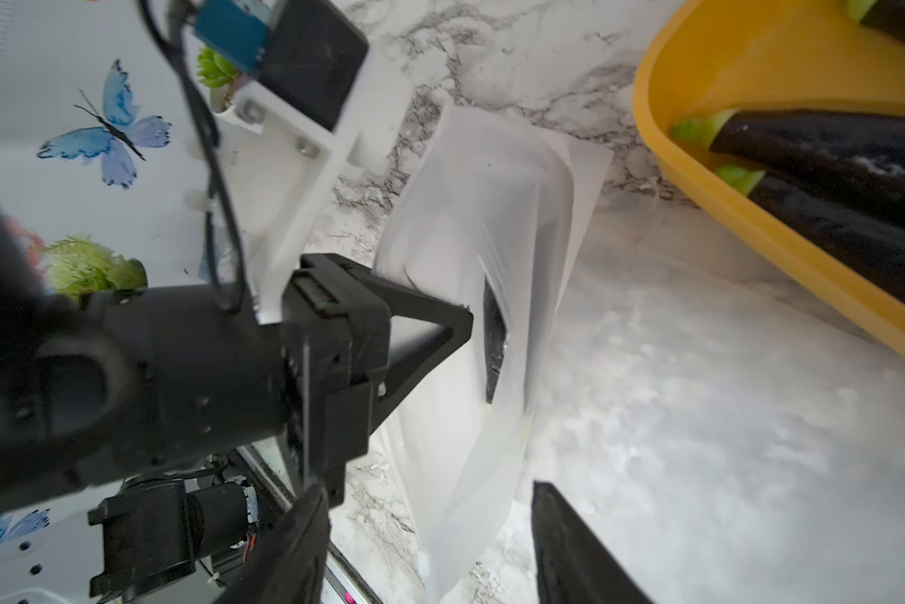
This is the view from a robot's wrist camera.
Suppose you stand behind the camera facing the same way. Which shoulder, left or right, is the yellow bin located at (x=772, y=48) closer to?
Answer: right
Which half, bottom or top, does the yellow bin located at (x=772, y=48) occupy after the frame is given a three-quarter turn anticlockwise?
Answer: bottom
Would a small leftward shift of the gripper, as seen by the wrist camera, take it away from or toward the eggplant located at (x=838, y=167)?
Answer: away from
